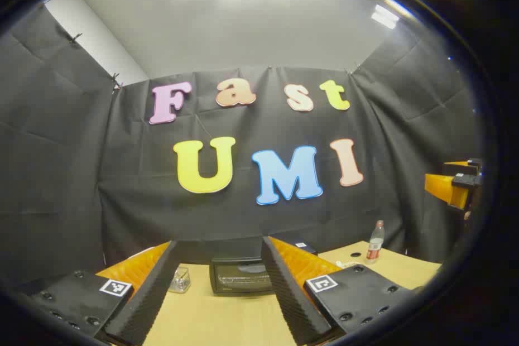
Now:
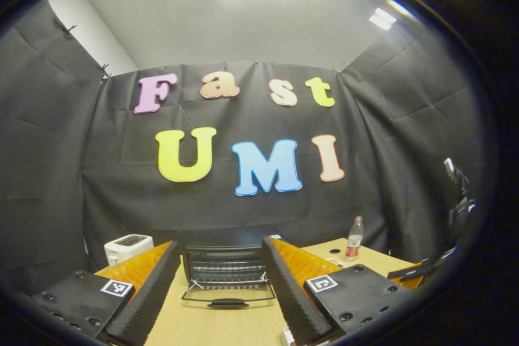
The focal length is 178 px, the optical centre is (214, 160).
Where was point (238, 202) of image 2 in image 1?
[260, 211]
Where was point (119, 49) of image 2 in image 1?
[128, 58]
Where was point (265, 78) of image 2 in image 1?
[280, 83]
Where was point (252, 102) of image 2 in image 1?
[269, 109]
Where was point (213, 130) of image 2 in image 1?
[232, 140]
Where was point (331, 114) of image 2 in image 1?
[347, 117]
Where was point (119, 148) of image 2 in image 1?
[136, 160]
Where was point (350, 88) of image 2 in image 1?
[364, 90]
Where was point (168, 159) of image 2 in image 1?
[188, 171]
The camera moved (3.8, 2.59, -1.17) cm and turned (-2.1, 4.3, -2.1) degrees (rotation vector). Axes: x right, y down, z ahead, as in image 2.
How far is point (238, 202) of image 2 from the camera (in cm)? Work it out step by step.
Same point in image 1: (260, 211)
Lens distortion: too large to triangulate
Depth by eye ≈ 89.9 cm
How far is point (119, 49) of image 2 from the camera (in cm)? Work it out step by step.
Same point in image 1: (128, 58)
Lens distortion: too large to triangulate
Depth by eye ≈ 176.6 cm
